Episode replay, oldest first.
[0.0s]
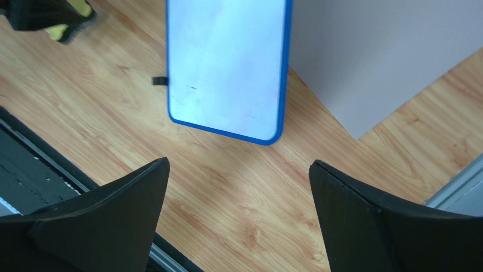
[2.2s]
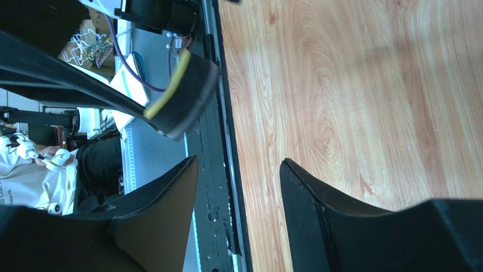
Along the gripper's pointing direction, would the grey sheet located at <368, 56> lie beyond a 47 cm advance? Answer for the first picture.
no

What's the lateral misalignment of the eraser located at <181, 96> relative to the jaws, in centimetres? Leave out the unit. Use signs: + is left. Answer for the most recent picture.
2.2

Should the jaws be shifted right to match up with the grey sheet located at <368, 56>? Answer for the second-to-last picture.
yes

